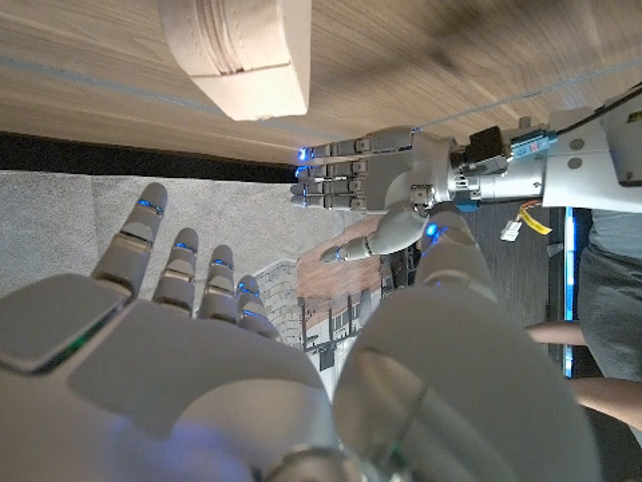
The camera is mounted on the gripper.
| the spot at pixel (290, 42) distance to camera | 5 inches |
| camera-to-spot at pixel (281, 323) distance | 30 inches |
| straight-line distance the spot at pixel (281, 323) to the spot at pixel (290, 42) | 27 inches |
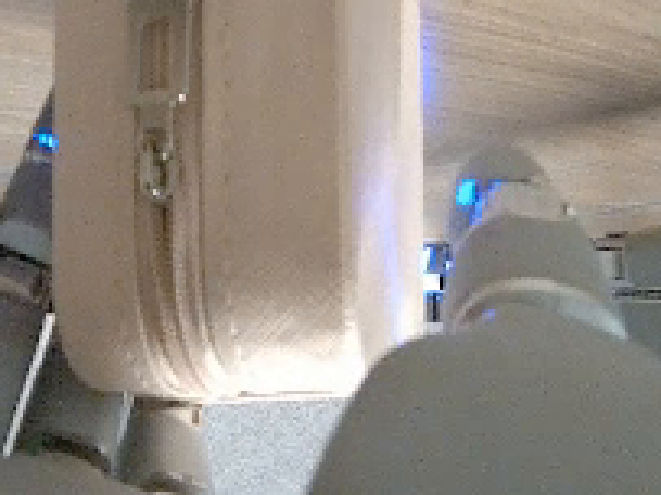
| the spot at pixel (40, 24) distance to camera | 8 inches |
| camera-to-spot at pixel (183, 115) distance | 4 inches |
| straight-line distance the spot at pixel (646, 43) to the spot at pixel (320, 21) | 8 inches |
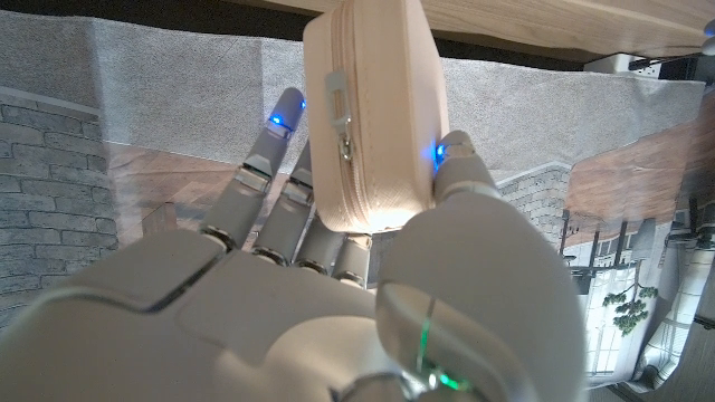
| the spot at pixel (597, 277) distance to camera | 26 inches |
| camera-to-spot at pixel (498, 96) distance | 20 inches |
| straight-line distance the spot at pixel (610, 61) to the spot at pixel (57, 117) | 42 inches |
